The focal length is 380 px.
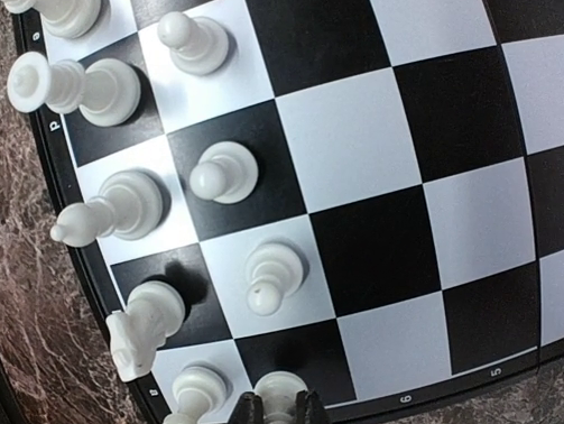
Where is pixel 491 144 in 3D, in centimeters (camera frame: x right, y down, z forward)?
(5.7, -1.8, 9.3)

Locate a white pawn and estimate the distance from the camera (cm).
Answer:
(283, 392), 9.5 cm

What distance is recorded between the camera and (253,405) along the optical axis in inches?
3.30

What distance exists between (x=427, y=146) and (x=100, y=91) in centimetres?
8.5

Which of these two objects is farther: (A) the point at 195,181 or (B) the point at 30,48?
(B) the point at 30,48

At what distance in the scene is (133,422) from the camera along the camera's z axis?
14.4 centimetres

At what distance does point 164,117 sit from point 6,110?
0.08 meters

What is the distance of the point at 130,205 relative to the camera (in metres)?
0.09

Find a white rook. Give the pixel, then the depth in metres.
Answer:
(192, 403), 0.104 metres

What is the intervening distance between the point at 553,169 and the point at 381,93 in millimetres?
56

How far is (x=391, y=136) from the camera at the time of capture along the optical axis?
0.10m

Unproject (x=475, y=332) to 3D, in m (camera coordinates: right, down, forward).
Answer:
(0.060, 0.037, 0.104)

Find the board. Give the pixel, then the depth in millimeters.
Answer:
(398, 145), 95 millimeters

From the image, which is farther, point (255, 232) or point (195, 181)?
point (255, 232)

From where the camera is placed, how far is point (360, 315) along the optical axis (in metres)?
0.11

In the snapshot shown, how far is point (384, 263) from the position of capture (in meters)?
0.10

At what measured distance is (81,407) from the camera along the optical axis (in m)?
0.15

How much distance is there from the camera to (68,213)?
74 millimetres

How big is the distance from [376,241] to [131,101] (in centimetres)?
7.6

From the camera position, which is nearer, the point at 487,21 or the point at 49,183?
the point at 487,21
